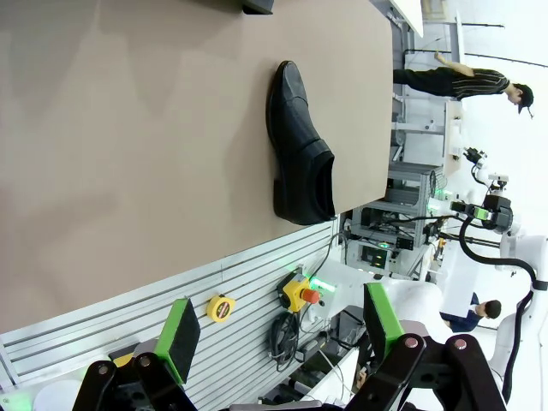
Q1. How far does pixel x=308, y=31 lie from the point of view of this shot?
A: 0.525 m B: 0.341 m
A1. A

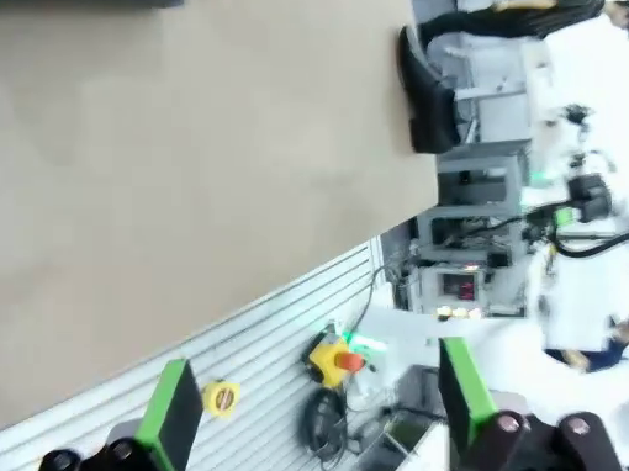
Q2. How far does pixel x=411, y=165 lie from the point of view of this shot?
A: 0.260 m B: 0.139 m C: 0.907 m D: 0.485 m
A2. C

